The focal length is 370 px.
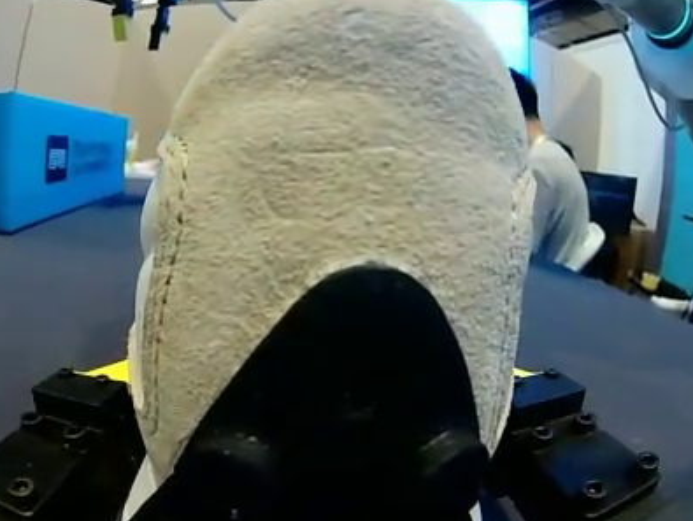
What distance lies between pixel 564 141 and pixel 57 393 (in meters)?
2.881

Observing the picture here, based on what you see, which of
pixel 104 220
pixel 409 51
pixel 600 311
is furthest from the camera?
pixel 104 220

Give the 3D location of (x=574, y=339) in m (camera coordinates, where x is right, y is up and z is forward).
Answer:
(0.159, -0.059, 0.221)

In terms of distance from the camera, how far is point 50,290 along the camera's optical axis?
0.588 ft

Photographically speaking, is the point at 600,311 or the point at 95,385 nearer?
the point at 95,385

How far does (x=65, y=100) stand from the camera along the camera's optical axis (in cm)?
175.9

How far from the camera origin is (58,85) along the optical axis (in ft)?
5.459

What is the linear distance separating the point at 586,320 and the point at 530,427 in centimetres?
24.5

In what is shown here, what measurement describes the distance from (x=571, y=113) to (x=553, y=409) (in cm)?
292.2

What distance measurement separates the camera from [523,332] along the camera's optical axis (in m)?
0.231

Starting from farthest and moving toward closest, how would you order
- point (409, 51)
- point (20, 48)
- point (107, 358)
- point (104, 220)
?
point (20, 48), point (104, 220), point (107, 358), point (409, 51)

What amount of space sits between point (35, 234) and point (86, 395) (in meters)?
0.330

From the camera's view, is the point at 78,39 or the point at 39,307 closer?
the point at 39,307

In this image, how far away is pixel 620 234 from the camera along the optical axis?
6.228 feet

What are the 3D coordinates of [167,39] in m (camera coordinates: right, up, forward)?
(-1.215, 1.498, 1.997)

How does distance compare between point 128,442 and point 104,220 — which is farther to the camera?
point 104,220

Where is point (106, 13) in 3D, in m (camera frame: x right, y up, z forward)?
(-1.638, 1.666, 1.724)

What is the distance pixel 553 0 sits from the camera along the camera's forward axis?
2.855 meters

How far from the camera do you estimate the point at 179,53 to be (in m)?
2.031

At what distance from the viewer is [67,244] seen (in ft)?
0.870

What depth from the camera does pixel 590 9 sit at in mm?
2558

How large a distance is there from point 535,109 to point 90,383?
1194mm

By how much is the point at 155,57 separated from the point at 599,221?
316.8cm
